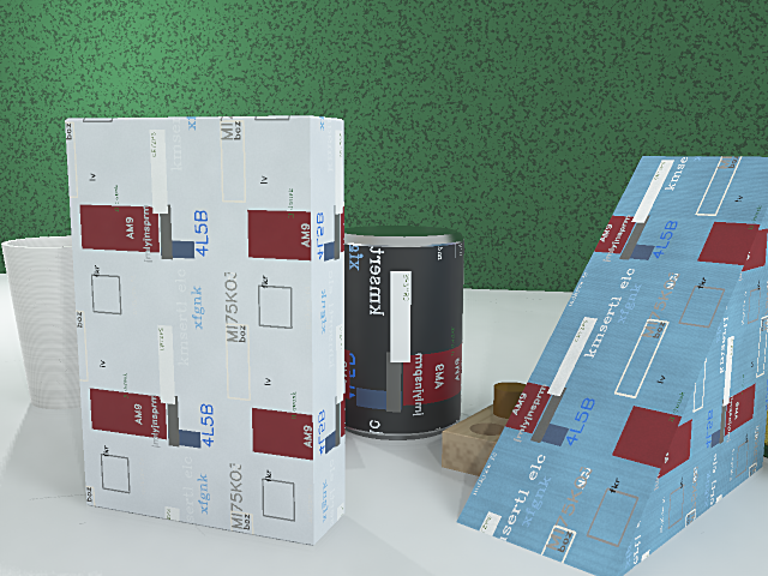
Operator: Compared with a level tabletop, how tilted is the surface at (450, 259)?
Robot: Roughly 90°.
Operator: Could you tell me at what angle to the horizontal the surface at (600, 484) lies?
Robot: Roughly 45°.
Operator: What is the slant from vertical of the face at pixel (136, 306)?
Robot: Roughly 0°.
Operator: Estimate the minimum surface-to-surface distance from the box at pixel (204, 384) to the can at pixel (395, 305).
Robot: Roughly 0.089 metres.
